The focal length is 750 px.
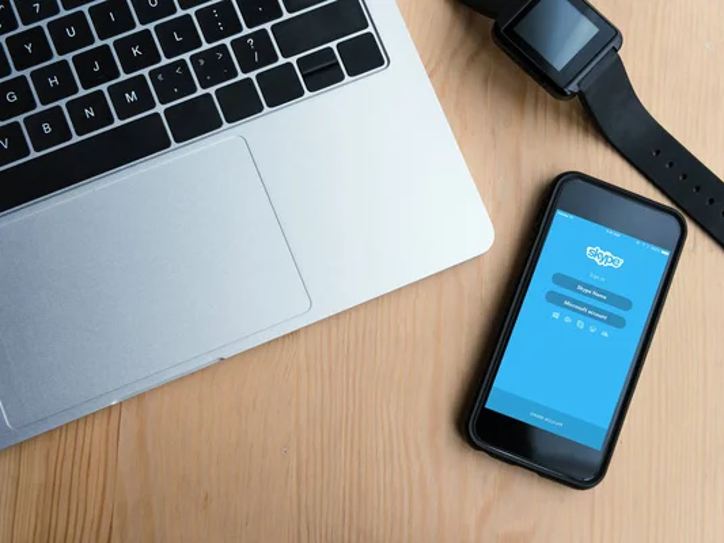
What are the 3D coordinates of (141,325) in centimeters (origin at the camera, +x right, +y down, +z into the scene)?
(-13, 3, 45)

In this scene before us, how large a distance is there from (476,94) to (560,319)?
163mm

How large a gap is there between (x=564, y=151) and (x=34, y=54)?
1.14 ft

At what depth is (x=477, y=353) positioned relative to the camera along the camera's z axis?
0.50m

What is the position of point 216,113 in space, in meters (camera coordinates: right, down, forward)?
(-0.09, -0.10, 0.46)

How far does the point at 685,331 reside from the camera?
514 millimetres

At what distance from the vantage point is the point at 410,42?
474 mm

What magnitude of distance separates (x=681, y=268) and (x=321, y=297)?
251 mm

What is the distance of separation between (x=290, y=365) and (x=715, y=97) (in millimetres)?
352

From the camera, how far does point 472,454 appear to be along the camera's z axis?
0.49 m

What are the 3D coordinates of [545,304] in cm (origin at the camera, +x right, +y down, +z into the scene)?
(12, 2, 49)

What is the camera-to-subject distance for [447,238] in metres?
0.47

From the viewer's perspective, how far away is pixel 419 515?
49cm

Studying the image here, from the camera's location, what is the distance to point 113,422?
1.58 feet

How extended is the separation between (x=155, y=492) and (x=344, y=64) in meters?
0.29

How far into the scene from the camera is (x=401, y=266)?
0.47 m

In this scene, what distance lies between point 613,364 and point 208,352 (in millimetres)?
260

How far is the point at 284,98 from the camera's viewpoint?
46 cm
